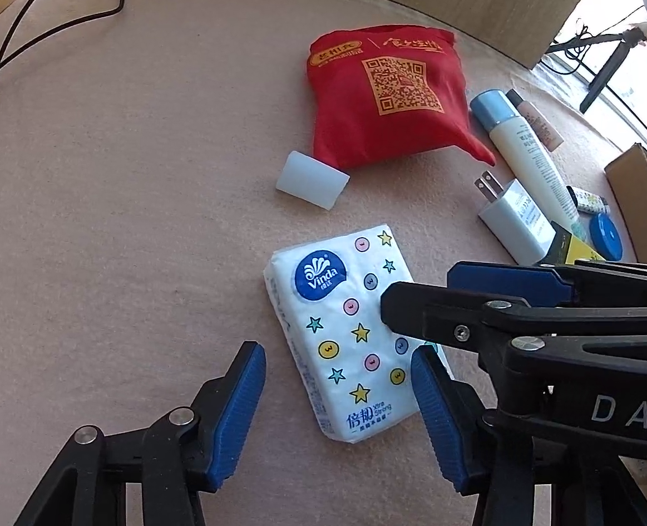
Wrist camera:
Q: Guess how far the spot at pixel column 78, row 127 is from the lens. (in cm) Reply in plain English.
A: In camera coordinates, the spot at pixel column 78, row 127 has a depth of 13.9 cm.
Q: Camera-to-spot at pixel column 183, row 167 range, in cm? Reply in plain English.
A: The range from the camera to the spot at pixel column 183, row 167 is 15.0 cm.
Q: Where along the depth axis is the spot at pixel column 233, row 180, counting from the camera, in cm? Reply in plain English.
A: Looking through the camera, the spot at pixel column 233, row 180 is about 15.6 cm away.
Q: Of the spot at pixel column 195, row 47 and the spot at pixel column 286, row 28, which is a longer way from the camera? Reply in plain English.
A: Comparing how far the spot at pixel column 195, row 47 and the spot at pixel column 286, row 28 are from the camera, the farther is the spot at pixel column 286, row 28.
